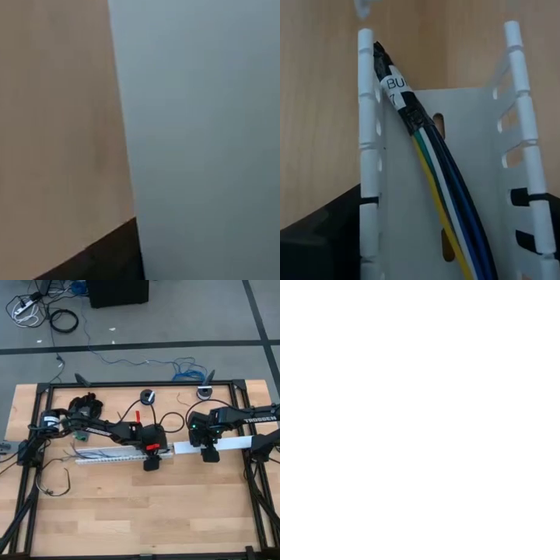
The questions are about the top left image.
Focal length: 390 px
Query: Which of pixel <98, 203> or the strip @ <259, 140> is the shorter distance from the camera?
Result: Should be the strip @ <259, 140>.
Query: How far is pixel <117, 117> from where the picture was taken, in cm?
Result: Maybe 12.9 centimetres.
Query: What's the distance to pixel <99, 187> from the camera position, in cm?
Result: 13.6 centimetres from the camera.
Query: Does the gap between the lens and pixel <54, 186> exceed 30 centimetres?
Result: no
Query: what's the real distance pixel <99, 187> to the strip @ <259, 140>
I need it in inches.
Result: About 3.2 inches.
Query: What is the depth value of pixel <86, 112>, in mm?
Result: About 132 millimetres.
